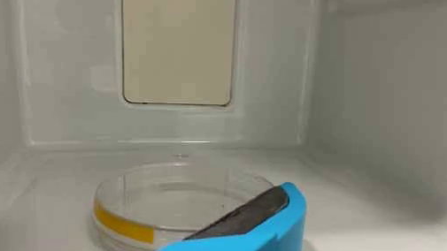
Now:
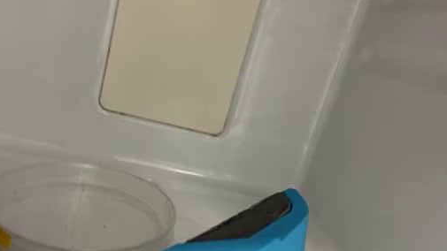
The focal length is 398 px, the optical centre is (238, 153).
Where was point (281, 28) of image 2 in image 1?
out of view
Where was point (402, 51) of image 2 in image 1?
out of view
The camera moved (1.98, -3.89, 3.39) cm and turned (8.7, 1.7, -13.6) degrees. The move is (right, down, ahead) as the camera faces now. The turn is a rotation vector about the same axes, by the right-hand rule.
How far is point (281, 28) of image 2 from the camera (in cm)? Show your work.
Same point in image 1: out of view, so can't triangulate
Depth ≈ 28.6 cm
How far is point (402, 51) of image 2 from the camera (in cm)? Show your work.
Same point in image 1: out of view, so can't triangulate
Depth ≈ 25.3 cm
